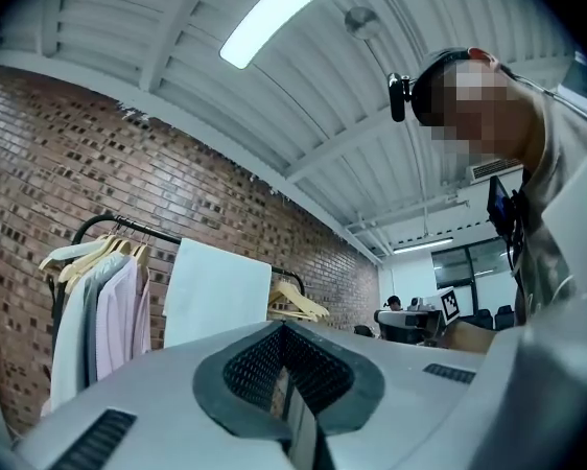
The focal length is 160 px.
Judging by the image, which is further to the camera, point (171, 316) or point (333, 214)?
point (333, 214)

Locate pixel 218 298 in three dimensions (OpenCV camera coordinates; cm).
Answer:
(-27.1, 23.0, 51.1)

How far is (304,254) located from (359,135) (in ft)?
4.166

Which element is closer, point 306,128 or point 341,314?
point 306,128

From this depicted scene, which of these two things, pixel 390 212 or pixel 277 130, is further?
pixel 390 212

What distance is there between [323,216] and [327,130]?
43.61 inches

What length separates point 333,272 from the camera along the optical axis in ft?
6.734

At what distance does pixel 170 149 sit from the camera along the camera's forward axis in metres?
0.850

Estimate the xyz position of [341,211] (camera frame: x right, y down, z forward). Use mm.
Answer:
(816, -407, 2675)

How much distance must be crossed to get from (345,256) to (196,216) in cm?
217.0

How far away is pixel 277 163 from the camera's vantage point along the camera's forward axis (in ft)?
6.083

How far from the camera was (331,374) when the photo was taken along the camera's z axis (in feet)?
0.196

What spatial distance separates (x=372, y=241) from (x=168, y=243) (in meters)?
3.699

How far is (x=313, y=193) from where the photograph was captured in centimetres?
231.6

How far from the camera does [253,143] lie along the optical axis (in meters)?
1.587

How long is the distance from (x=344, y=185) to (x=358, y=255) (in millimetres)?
1492

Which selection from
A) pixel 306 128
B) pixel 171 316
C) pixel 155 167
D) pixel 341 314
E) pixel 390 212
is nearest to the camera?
pixel 171 316

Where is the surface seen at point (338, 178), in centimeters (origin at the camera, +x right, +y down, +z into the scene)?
(59.8, -74.7, 200.1)

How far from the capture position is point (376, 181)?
1976 millimetres

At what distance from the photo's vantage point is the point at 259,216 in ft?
4.348

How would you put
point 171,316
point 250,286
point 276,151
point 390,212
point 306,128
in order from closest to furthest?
point 171,316 → point 250,286 → point 306,128 → point 276,151 → point 390,212

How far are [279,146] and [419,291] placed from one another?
3.989 meters

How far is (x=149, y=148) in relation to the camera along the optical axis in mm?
736
